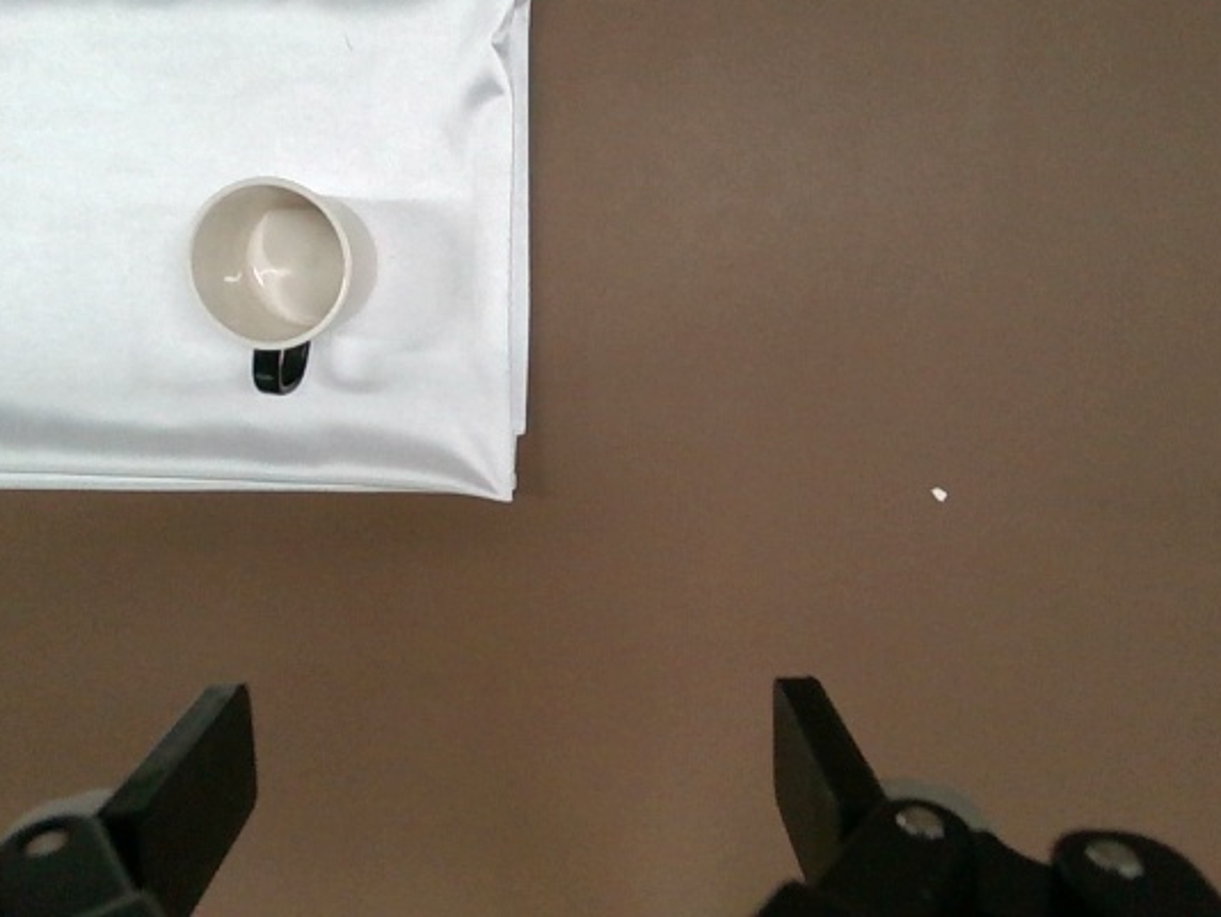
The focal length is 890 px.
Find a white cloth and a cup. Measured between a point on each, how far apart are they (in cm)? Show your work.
White cloth: pixel (49, 94), depth ≈ 55.9 cm
Cup: pixel (273, 248), depth ≈ 57.0 cm
Difference across the image ≈ 17.0 cm
Depth difference = 57.0 − 55.9 = 1.1 cm
Total distance = √(difference across the image² + depth difference²) = √(17.0² + 1.1²) = 17.0 cm
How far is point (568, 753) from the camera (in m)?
0.613
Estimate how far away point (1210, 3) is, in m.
0.545
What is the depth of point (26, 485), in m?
0.584
